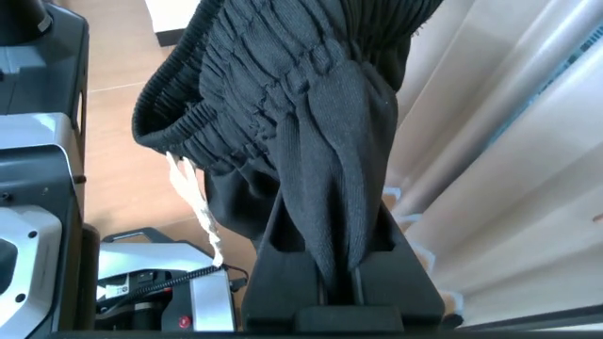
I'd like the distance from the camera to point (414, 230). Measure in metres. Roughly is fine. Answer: About 1.14 metres.
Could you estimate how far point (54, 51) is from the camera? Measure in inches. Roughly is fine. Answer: About 16 inches.
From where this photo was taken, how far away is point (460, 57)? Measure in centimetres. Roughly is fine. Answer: About 74 centimetres.
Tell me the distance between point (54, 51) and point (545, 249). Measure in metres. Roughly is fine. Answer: About 1.01 metres.
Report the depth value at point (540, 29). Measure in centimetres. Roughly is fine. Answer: About 54 centimetres.
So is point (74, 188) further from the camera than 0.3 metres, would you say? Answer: Yes.
